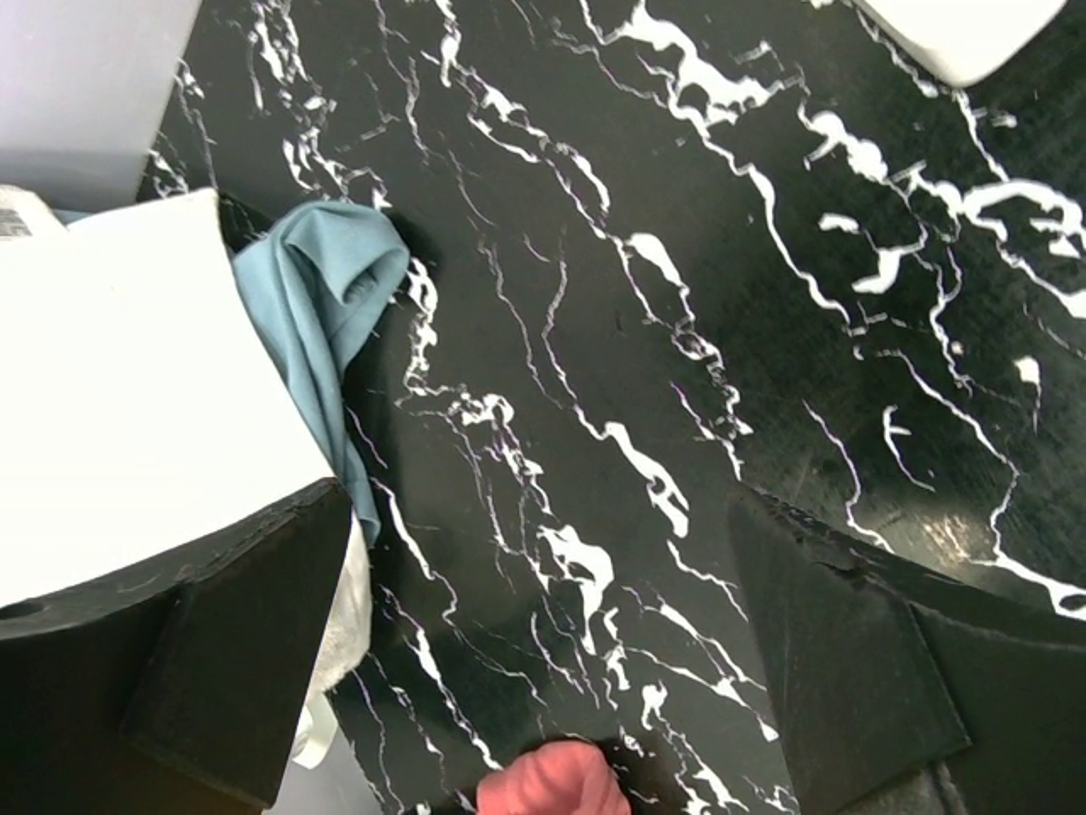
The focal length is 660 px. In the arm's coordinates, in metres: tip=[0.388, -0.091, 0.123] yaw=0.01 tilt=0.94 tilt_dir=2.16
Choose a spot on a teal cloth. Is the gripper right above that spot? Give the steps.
Teal cloth: pixel (284, 281)
Where the gripper would land: (725, 439)
Offset right in the image: about -0.219 m
Offset up in the image: about 0.061 m
Image right, in the arm's axes = (cos(yaw), sin(yaw)) = (cos(0.01), sin(0.01)) = (1.000, 0.010)
Image up, in the arm's axes = (-sin(yaw), cos(yaw)) = (-0.010, 1.000)
Move = offset right * image right + offset up * image up = -0.219 * (1.000, 0.010) + 0.061 * (-0.010, 1.000) = (-0.220, 0.059) m
Goal = tip + move = (0.388, -0.091) + (-0.220, 0.059) = (0.168, -0.032) m
Length of the move = sqrt((-0.220)^2 + 0.059^2) = 0.228 m
Lined up (within 0.02 m)? 0.228 >= 0.02, so no
